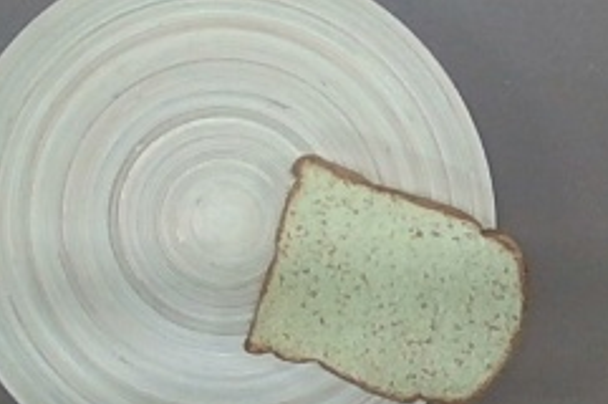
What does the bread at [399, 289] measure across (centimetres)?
13.8 centimetres
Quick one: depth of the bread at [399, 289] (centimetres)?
52.9 centimetres
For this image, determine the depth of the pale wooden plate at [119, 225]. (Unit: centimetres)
55.9 centimetres
